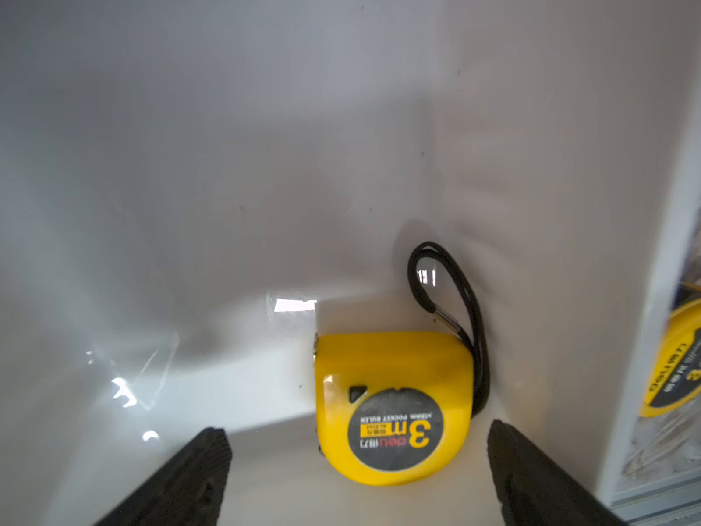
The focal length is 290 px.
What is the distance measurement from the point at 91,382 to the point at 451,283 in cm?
14.0

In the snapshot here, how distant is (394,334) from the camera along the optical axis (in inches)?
4.41

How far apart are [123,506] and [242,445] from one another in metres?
0.076

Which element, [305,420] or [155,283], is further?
[305,420]

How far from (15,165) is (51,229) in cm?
1.8

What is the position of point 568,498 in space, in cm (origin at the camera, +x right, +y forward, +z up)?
(4.6, 5.9, -4.7)

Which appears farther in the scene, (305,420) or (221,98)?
(305,420)

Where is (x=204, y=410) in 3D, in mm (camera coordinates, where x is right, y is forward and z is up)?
(-61, 124, -58)

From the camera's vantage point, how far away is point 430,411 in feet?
0.336

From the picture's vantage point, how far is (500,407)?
10.7cm

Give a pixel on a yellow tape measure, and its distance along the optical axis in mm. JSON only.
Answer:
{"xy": [394, 405], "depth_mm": 101}

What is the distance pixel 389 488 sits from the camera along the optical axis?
11.6cm

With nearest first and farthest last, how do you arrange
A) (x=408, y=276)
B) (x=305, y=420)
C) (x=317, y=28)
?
(x=317, y=28) < (x=408, y=276) < (x=305, y=420)

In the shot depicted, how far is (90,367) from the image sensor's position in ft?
0.357

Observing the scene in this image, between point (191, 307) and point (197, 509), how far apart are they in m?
0.057

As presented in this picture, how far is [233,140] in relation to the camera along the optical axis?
0.090m

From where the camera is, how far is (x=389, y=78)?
89 mm

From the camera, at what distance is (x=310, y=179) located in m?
0.096
